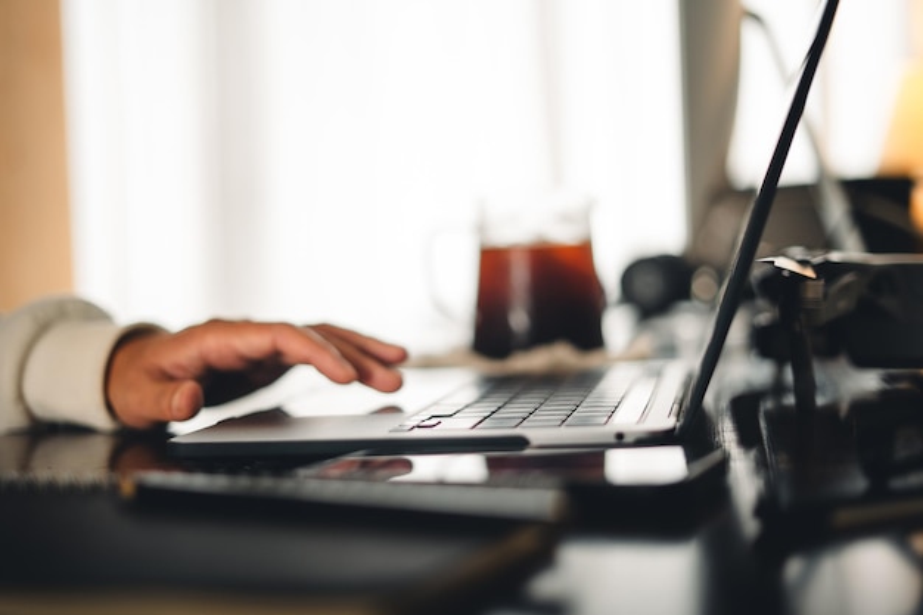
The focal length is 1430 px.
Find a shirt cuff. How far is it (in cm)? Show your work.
Location: (72, 373)
Edge pixels: (56, 421), (90, 320)
Size in the image = √((90 − 56)² + (421 − 320)²) = 107 px
Actual size ≈ 5.1 cm
Depth = focal length × actual size / size in the image = 1430 × 5.1 / 107 = 68.2 cm
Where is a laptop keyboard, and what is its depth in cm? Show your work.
Location: (544, 400)
Edge pixels: (391, 429), (653, 388)
Size in the image = √((653 − 391)² + (429 − 388)²) = 265 px
Actual size ≈ 11.8 cm
Depth = focal length × actual size / size in the image = 1430 × 11.8 / 265 = 63.7 cm
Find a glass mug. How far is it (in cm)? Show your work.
Location: (535, 276)
Edge pixels: (533, 347), (538, 196)
Size in the image = √((538 − 533)² + (347 − 196)²) = 151 px
Actual size ≈ 9.6 cm
Depth = focal length × actual size / size in the image = 1430 × 9.6 / 151 = 90.9 cm
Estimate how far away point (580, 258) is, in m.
0.913
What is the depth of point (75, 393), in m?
0.682
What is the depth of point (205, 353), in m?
0.658
